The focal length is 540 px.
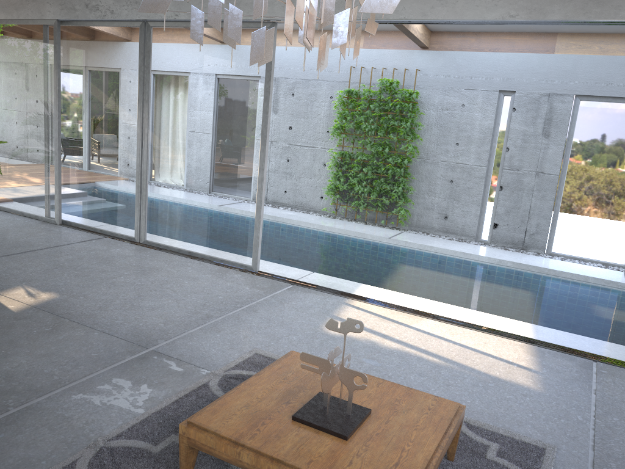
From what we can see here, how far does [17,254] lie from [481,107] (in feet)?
22.9

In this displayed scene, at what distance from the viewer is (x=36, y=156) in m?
7.65

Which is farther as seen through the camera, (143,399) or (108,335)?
(108,335)

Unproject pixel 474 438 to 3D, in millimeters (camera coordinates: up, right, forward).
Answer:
(-1220, 971, 3245)

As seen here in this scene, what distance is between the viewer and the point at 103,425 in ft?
9.98

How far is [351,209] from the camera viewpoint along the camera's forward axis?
398 inches

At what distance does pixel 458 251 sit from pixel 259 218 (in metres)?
3.59

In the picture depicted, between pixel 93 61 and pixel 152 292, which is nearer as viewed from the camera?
pixel 152 292

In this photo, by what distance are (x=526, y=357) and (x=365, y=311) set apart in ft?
4.96

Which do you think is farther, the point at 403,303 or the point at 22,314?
the point at 403,303

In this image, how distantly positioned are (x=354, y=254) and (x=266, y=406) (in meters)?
5.13

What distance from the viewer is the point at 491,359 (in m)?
4.42

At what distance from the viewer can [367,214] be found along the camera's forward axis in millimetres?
9857

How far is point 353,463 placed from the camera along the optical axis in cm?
234

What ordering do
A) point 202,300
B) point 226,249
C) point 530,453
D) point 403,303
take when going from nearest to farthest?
point 530,453 → point 202,300 → point 403,303 → point 226,249

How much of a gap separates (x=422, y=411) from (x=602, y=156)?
6.83 meters

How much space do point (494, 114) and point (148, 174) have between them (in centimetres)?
544

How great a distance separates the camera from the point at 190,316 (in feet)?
15.6

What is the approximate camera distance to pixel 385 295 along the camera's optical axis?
19.2 feet

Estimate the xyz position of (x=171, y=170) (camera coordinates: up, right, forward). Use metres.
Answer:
(0.79, -1.73, 6.63)

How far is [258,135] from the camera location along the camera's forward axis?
5.97 m

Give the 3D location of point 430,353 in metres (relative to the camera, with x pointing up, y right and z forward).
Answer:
(-0.98, 0.97, 4.43)

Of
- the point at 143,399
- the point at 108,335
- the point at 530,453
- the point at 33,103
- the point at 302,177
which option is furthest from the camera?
the point at 302,177
